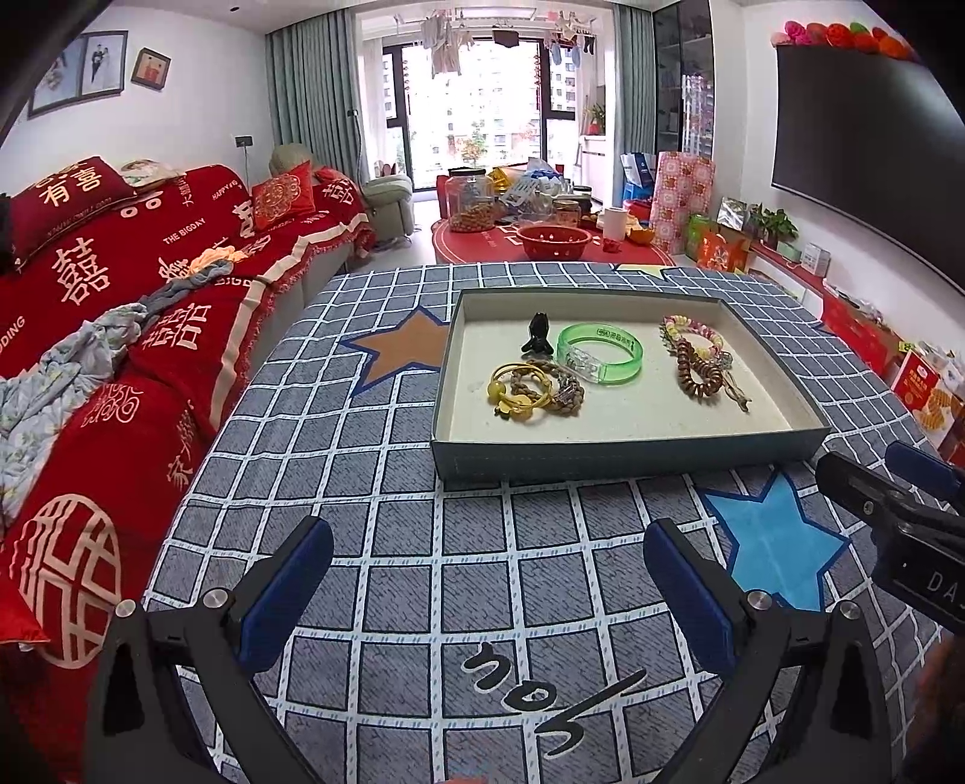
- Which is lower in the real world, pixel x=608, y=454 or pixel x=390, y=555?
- Pixel x=390, y=555.
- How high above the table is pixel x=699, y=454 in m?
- Approx. 0.021 metres.
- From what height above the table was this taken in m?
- Approx. 0.180 metres.
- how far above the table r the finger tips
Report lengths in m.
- Approx. 0.067 metres.
